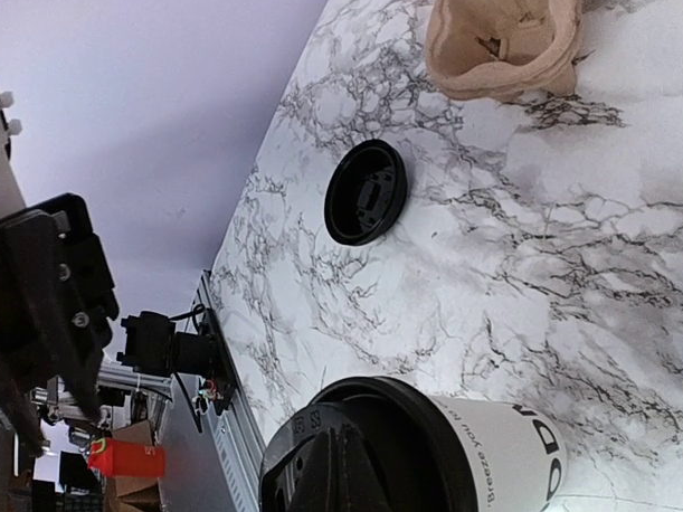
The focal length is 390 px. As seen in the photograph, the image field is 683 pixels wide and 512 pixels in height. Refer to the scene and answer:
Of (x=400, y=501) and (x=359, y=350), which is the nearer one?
(x=400, y=501)

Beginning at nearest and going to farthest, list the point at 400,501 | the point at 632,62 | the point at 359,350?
the point at 400,501 < the point at 632,62 < the point at 359,350

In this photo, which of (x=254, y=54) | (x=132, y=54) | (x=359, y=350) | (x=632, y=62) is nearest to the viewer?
(x=632, y=62)

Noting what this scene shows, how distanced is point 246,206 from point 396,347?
16.27 inches

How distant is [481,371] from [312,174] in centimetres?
30.2

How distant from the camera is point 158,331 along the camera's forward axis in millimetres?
484

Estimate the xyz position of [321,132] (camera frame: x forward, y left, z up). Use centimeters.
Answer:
(44.5, 2.4, 14.7)

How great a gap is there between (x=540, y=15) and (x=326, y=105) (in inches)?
11.84

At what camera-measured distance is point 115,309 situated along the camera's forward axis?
0.16m

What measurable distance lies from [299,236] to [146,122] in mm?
374

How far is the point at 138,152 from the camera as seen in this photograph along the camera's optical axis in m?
0.58

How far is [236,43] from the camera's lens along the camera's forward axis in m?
0.58

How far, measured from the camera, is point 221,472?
0.46m

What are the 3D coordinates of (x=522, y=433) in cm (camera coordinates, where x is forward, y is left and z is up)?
(12.6, -7.0, -6.8)

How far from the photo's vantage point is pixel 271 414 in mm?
382

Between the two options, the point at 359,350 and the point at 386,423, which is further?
the point at 359,350

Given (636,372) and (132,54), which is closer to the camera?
(636,372)

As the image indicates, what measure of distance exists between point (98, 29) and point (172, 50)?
0.14 metres

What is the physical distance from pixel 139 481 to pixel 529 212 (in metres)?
0.98

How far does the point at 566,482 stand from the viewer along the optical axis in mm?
142

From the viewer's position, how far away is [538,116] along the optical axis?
0.21 meters

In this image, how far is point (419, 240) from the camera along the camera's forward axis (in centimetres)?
27.0

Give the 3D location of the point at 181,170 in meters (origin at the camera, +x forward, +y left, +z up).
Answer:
(0.626, 0.280, 0.149)
